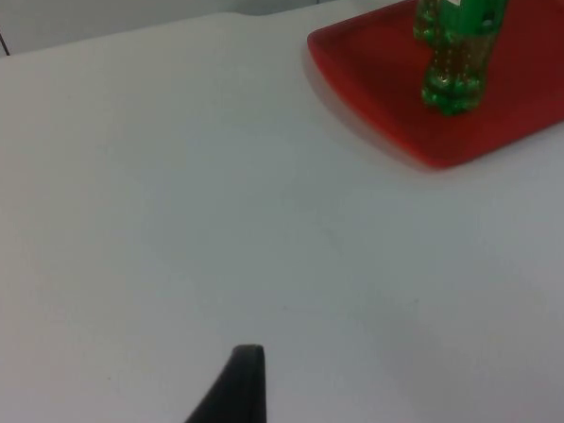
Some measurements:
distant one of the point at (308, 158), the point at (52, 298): The point at (308, 158).
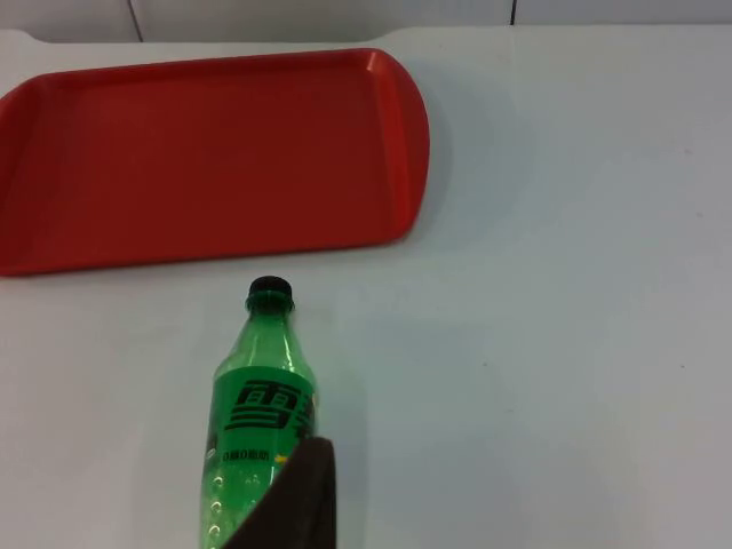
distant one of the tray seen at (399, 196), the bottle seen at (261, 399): The tray.
